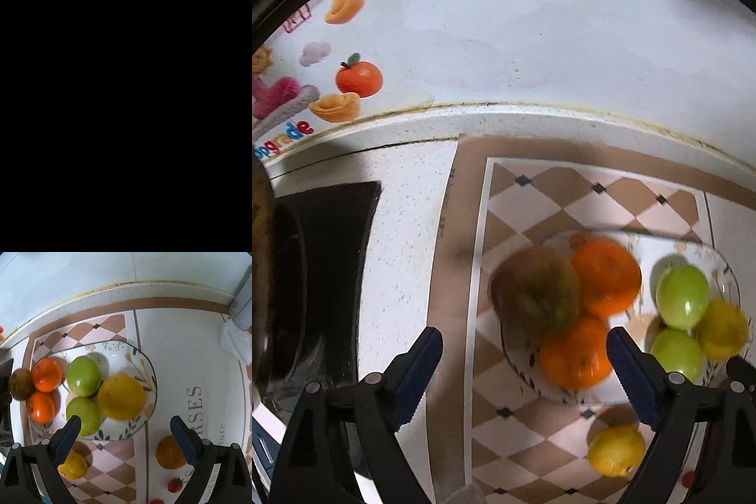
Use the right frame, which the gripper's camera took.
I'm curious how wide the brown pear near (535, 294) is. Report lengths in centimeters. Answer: ~5.7 centimeters
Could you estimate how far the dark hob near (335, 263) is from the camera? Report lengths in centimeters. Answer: ~21.8 centimeters
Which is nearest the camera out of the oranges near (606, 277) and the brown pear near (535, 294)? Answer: The brown pear
